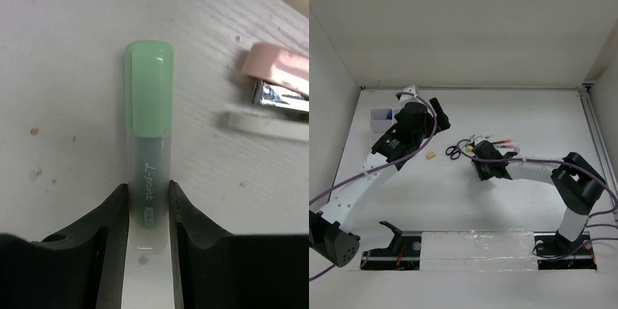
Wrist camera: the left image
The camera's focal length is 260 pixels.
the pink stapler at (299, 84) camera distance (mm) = 114
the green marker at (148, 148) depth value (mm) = 129
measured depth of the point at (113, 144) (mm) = 152
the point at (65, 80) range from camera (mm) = 143
